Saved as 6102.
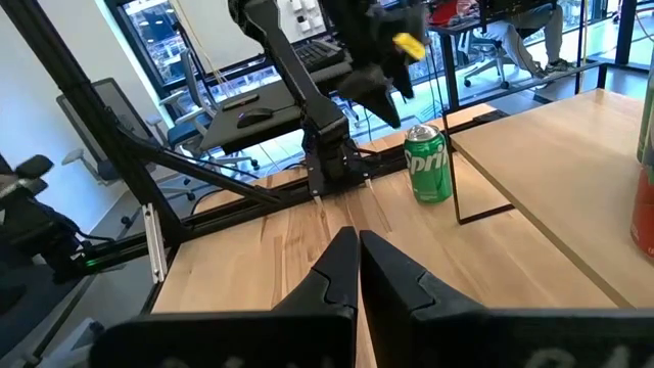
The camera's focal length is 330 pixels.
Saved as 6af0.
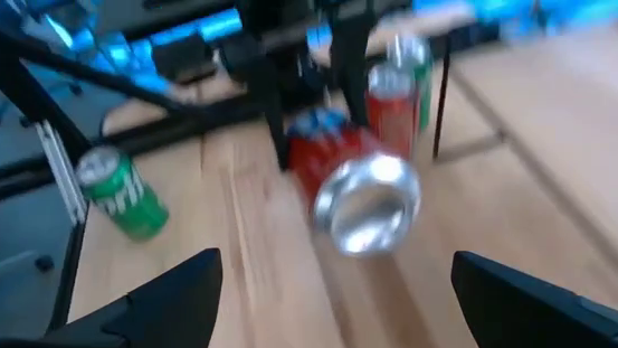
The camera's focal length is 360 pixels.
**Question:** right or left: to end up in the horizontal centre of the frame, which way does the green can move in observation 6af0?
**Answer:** right

